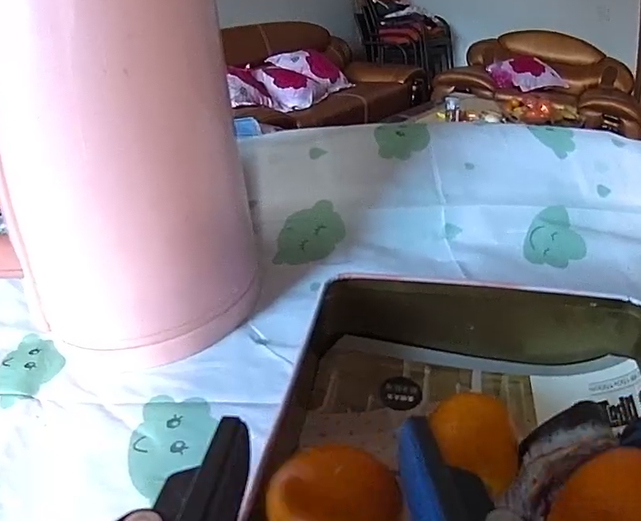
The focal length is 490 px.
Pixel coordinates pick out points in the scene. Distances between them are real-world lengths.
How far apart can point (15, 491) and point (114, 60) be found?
18.6 cm

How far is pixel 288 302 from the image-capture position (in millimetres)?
278

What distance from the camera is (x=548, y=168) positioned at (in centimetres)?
35.7

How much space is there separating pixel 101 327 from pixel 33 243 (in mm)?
55

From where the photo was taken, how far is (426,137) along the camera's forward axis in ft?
1.218

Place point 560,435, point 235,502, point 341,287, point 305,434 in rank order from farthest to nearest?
point 341,287 → point 305,434 → point 560,435 → point 235,502

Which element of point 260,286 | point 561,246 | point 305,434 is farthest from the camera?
point 561,246

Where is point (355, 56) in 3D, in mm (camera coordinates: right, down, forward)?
(312, -1842, 4095)

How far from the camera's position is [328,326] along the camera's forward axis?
0.212 m

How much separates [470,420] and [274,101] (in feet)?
8.121

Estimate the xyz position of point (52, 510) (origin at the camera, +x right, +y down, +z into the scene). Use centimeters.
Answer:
(-10.9, 9.7, 15.4)

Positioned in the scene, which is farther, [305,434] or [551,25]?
[551,25]

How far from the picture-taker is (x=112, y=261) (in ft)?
0.695

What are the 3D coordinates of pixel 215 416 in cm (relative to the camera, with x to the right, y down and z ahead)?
(-4.6, 6.8, 20.2)

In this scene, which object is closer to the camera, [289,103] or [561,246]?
[561,246]

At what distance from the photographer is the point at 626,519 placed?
81 millimetres

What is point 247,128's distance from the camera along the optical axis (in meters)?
1.494

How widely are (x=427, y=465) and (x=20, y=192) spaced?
0.674 ft

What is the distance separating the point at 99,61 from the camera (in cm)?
17.3

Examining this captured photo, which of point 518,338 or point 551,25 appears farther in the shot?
point 551,25

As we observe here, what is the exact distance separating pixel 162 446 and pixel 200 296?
0.260 ft

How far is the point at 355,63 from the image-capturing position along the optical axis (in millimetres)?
3467

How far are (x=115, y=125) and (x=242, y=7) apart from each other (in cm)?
334.7
